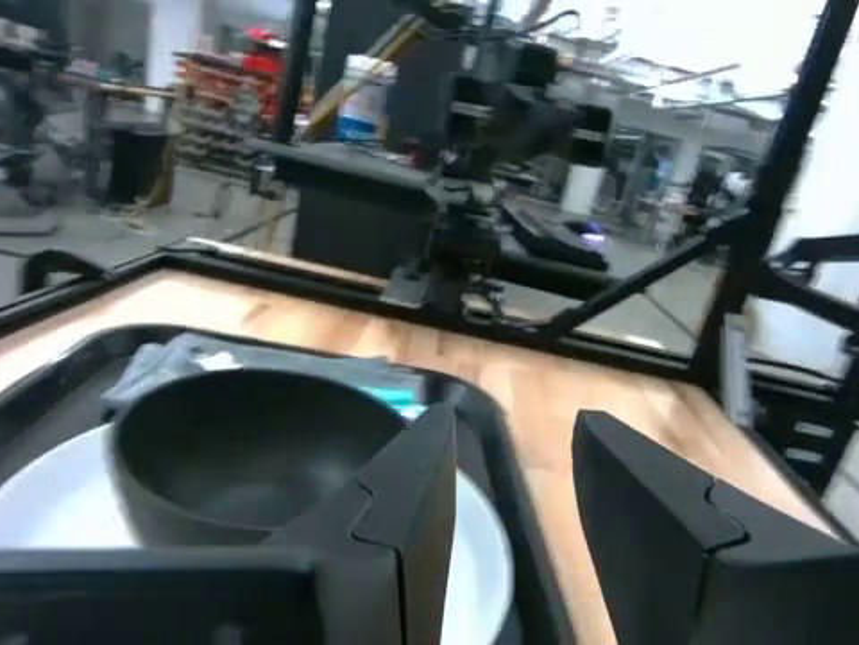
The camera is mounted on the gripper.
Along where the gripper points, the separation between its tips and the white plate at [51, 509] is 113 mm.
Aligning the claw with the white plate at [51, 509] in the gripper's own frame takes 192 mm to the left and 106 mm down.
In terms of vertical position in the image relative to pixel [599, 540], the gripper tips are further up.
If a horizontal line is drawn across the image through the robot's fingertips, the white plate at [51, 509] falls below it.
